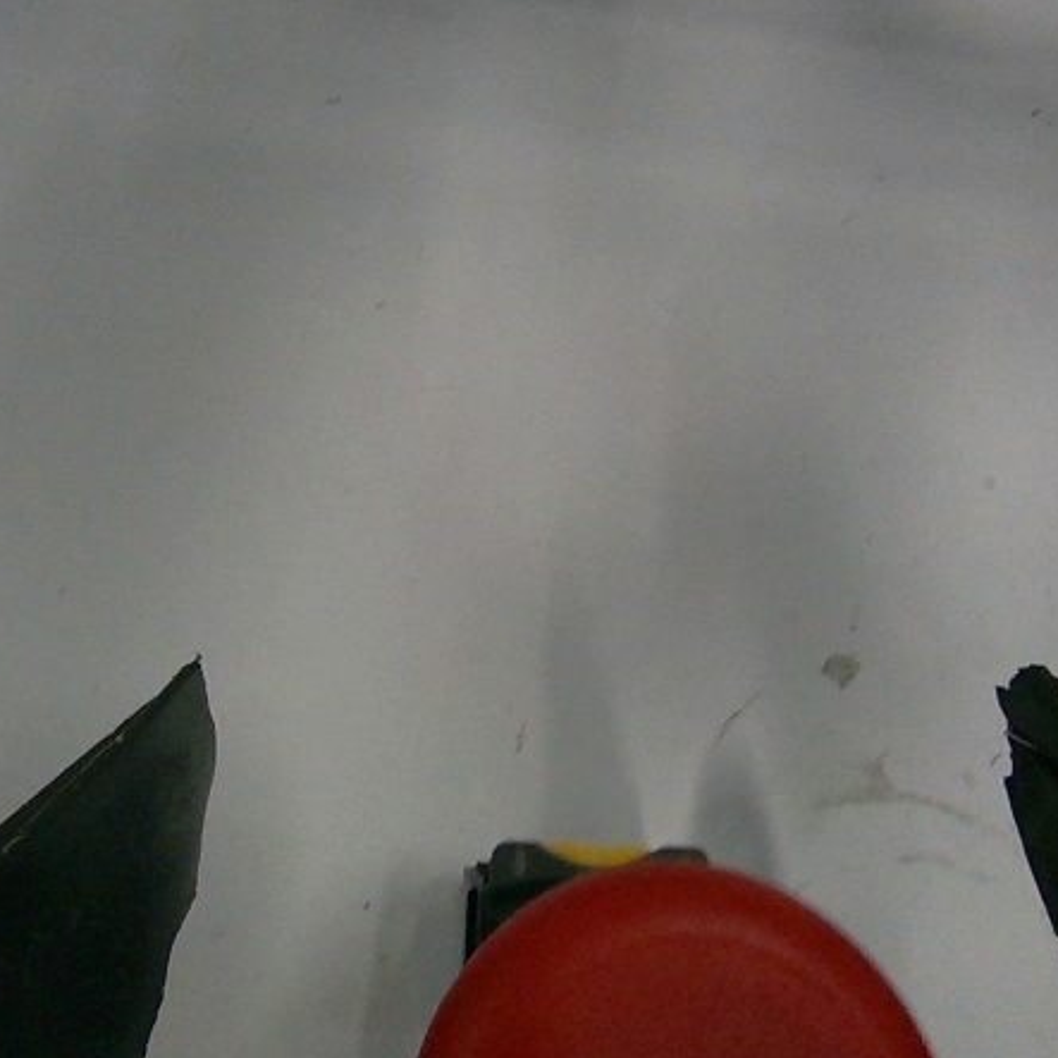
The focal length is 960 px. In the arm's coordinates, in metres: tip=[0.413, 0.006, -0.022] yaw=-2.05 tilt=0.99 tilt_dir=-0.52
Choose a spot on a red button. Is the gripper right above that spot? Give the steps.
Red button: at (679, 973)
Going straight down, the gripper lands at: (563, 795)
Offset right in the image: about 0.002 m
Offset up in the image: about -0.024 m
Image right, in the arm's axes = (cos(yaw), sin(yaw)) = (cos(-2.05), sin(-2.05)) = (-0.461, -0.887)
Image up, in the arm's axes = (-sin(yaw), cos(yaw)) = (0.887, -0.461)
Move = offset right * image right + offset up * image up = 0.002 * (-0.461, -0.887) + (-0.024) * (0.887, -0.461) = (-0.022, 0.009) m
Target = tip + move = (0.413, 0.006) + (-0.022, 0.009) = (0.391, 0.015) m
Length of the move = sqrt((-0.022)^2 + 0.009^2) = 0.024 m
Lined up (within 0.02 m)? 0.024 >= 0.02, so no
